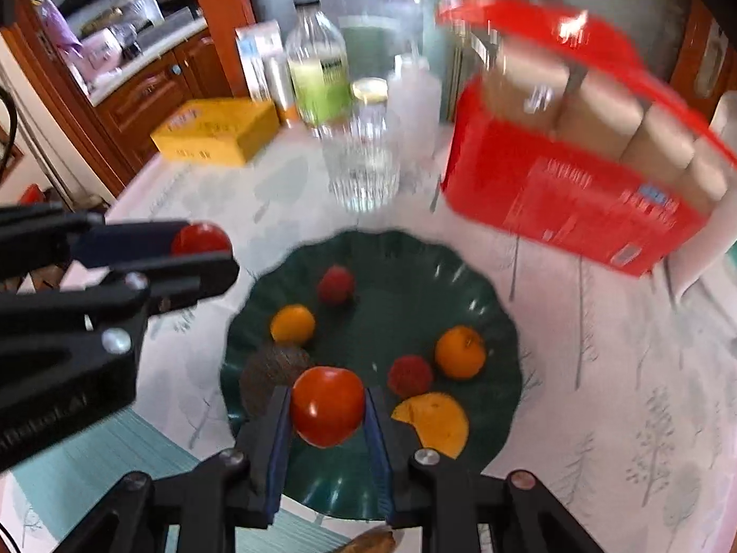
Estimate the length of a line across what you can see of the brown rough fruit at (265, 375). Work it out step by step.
Actual size ≈ 5.4 cm
Edges: (241, 400), (294, 346)
Apparent size = √((294 − 241)² + (400 − 346)²) = 76 px
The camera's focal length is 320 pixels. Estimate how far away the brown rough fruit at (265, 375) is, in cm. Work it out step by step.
Distance = focal length × actual size ÷ apparent size = 320 × 5.4 ÷ 76 = 22.7 cm
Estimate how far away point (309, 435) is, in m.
0.11
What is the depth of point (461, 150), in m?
0.24
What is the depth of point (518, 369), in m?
0.22
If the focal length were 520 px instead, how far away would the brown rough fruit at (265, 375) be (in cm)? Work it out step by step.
Distance = focal length × actual size ÷ apparent size = 520 × 5.4 ÷ 76 = 36.9 cm
